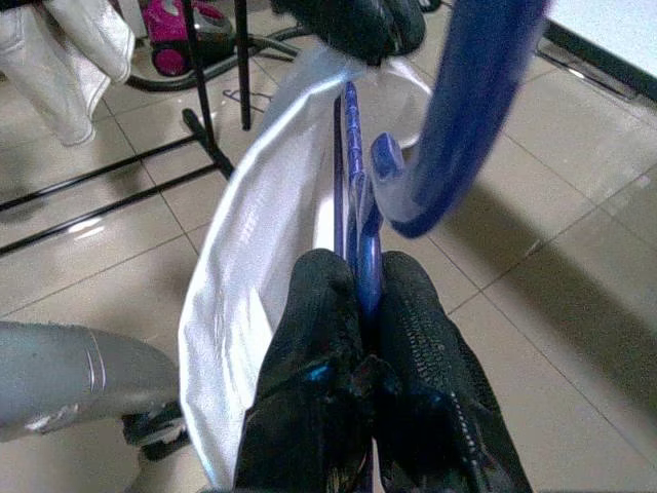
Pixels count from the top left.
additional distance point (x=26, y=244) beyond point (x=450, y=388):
103cm
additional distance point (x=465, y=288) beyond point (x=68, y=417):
69cm
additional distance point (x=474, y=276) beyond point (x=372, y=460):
104cm
